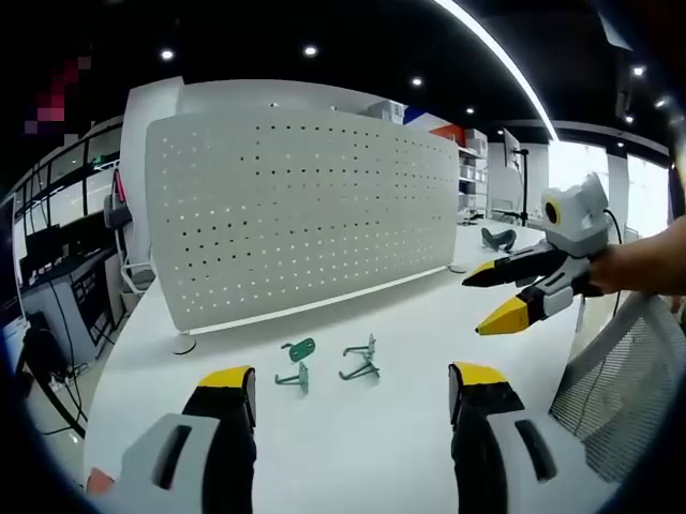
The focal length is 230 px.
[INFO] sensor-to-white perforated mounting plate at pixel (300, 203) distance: 36.8 cm
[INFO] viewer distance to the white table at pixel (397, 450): 15.7 cm
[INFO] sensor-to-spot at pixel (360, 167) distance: 40.3 cm
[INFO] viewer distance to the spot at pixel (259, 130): 29.5 cm
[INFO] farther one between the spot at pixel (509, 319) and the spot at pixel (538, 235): the spot at pixel (538, 235)
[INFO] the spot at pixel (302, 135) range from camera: 33.2 cm
